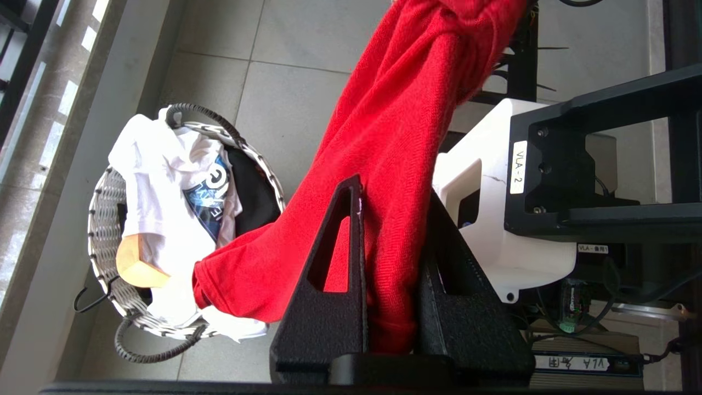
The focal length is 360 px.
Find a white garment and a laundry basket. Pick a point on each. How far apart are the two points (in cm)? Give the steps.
White garment: pixel (169, 163), depth: about 63.9 cm
Laundry basket: pixel (111, 193), depth: about 66.1 cm
Gap across the image: about 13.2 cm
Depth gap = 66.1 - 63.9 = 2.2 cm
Distance = sqrt(gap across the image^2 + depth gap^2) = sqrt(13.2^2 + 2.2^2) = 13.4 cm
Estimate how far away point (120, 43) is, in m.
0.856
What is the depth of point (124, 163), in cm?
63.0
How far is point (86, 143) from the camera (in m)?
0.794
